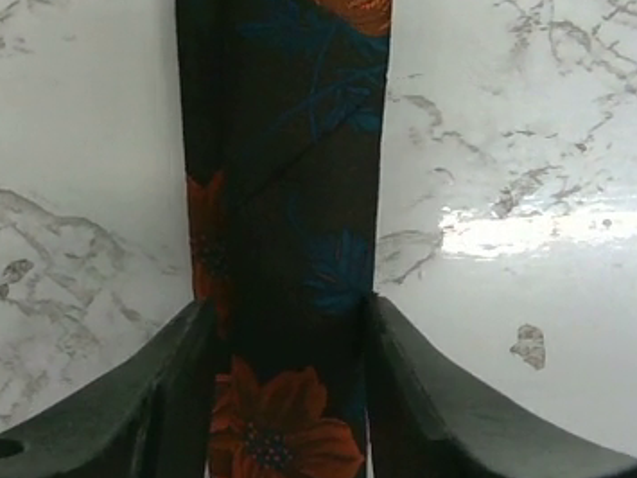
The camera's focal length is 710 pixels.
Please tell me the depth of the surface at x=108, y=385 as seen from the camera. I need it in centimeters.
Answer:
Somewhere near 9.8 centimeters.
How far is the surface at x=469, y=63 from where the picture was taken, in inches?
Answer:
That's 5.9 inches.
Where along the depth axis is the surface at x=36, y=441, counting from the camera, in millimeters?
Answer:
The surface at x=36, y=441 sits about 79 millimeters away.
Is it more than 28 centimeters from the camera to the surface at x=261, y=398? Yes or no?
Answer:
no
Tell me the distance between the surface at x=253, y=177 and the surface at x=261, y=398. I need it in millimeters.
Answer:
The distance is about 47 millimeters.
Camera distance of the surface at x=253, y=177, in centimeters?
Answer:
Close to 14.0 centimeters.
